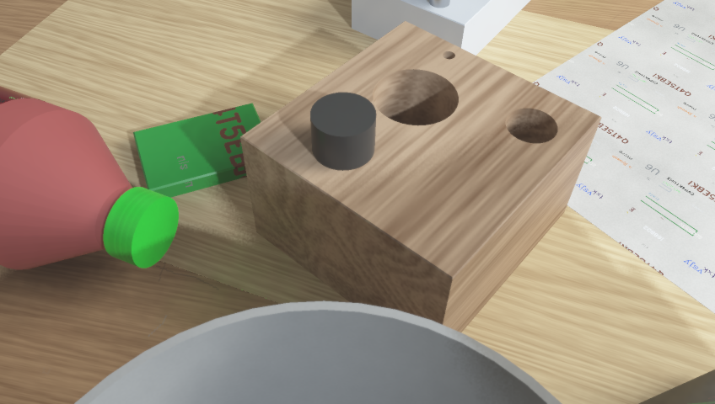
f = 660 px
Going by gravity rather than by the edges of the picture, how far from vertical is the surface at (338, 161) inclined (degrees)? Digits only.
0
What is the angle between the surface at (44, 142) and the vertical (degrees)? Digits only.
58
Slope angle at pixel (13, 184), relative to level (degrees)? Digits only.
45
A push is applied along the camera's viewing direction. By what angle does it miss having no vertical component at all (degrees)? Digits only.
50
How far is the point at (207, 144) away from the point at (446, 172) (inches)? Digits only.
5
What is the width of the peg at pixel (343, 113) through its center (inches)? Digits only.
1
